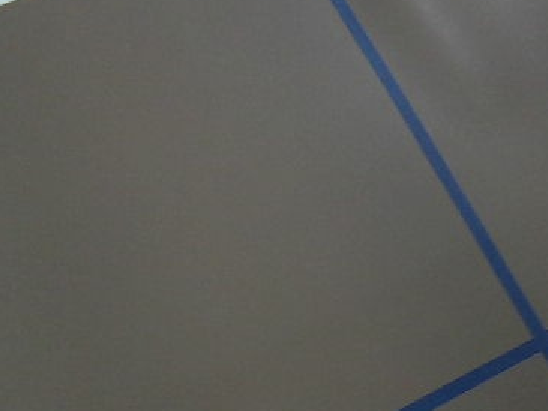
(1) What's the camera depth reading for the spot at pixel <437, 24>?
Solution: about 52.4 cm
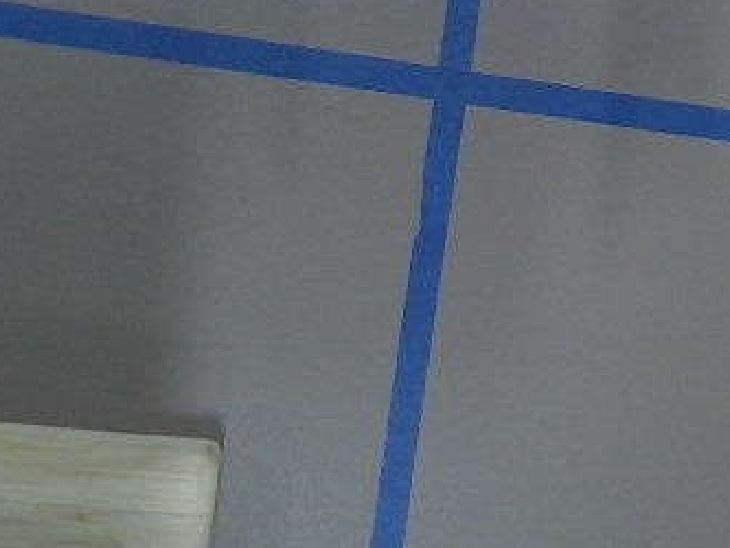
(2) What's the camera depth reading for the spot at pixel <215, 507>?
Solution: about 30.7 cm
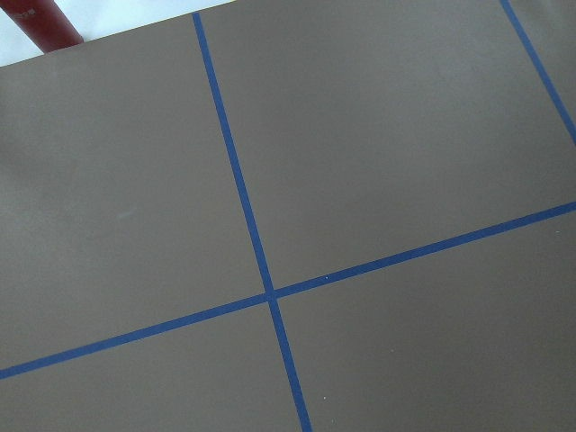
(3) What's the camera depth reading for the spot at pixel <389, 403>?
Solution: about 43.6 cm
